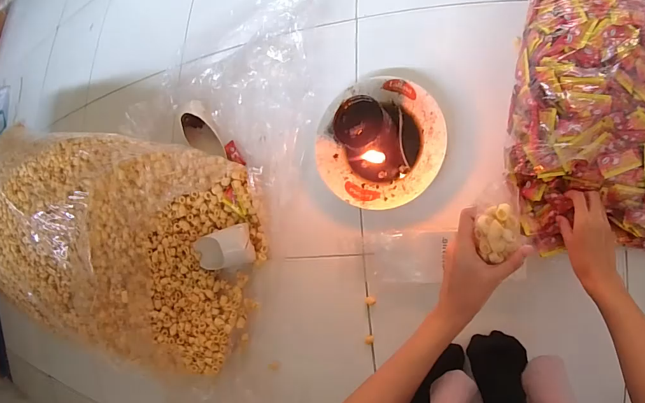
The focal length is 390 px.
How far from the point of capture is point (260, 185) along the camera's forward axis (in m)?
0.641

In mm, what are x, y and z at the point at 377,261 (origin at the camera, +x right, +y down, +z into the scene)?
(80, 88, 570)

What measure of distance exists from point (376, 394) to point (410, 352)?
0.055 meters

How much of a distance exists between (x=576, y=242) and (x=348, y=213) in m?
0.332

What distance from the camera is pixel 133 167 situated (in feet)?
2.062

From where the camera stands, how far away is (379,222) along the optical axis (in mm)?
566

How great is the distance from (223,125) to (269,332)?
13.59 inches

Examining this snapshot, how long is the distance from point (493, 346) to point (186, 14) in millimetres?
901

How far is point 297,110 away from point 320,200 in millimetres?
153

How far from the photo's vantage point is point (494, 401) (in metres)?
0.467

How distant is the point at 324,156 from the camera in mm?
593

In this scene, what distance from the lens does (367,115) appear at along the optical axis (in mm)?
521

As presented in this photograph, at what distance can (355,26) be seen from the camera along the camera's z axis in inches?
24.90

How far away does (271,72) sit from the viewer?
0.636m

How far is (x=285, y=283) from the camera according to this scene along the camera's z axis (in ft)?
2.033

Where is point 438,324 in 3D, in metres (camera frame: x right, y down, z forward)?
(0.112, 0.125, 0.369)

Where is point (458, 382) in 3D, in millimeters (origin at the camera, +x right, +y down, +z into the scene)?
(120, 176, 329)
